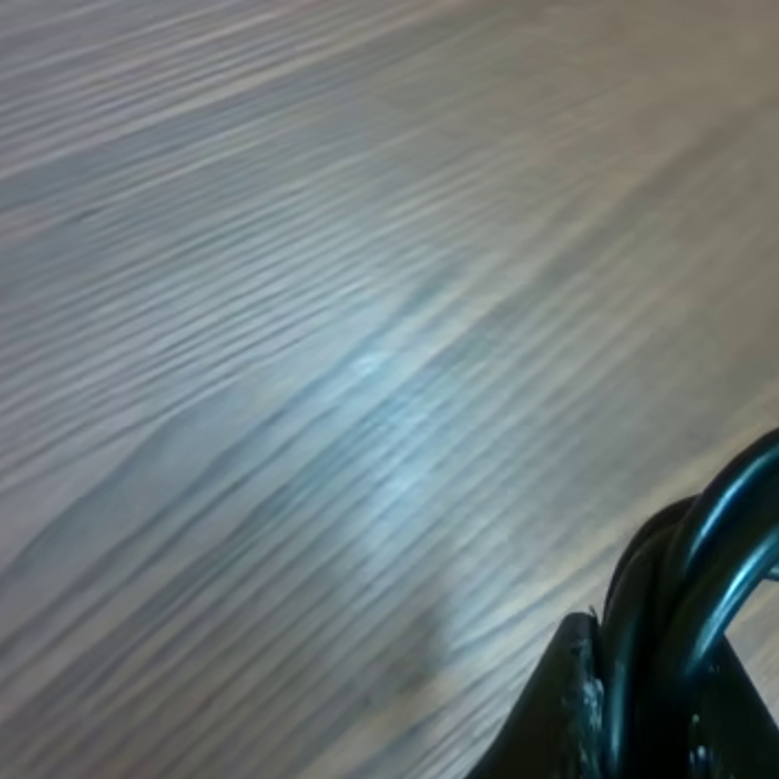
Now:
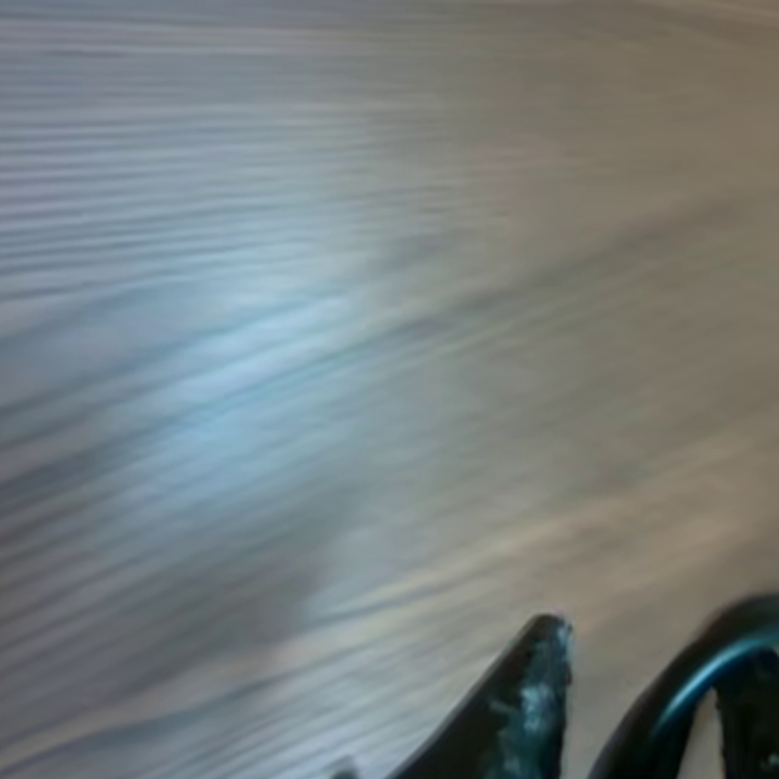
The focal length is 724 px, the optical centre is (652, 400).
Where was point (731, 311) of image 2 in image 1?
[765, 237]
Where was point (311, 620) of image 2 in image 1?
[447, 653]
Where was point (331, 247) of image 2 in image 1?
[353, 308]
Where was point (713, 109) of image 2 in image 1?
[682, 43]
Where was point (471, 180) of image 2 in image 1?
[463, 200]
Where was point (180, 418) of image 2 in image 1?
[271, 505]
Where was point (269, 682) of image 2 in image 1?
[426, 720]
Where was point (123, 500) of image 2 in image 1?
[246, 592]
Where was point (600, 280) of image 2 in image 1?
[619, 252]
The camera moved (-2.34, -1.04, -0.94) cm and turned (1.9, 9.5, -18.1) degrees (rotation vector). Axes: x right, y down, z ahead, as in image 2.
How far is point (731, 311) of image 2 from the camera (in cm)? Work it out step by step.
Match in image 1: (765, 237)
Lens distortion: small
With the camera's turn undone = (765, 237) rotated by (-1.9, -9.5, 18.1) degrees = (686, 288)
Disparity in x = 686 - 731 = -45 px
Pixels from centre = 686 - 652 = 34 px
Depth = (focal length × move right - pixels from centre × move ahead) / disparity = (724 × (-2.34) - 34 × (-0.94)) / (-45) = (-1694.16 - (-31.96)) / (-45) = -1662.2 / (-45) = 36.9 cm
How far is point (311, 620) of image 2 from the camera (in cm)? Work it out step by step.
Match in image 1: (447, 653)
Lens distortion: small
With the camera's turn undone = (447, 653) rotated by (-1.9, -9.5, 18.1) degrees = (228, 597)
Disparity in x = 228 - 311 = -83 px
Pixels from centre = 228 - 652 = -424 px
Depth = (focal length × move right - pixels from centre × move ahead) / disparity = (724 × (-2.34) - (-424) × (-0.94)) / (-83) = (-1694.16 - 398.56) / (-83) = -2092.72 / (-83) = 25.2 cm
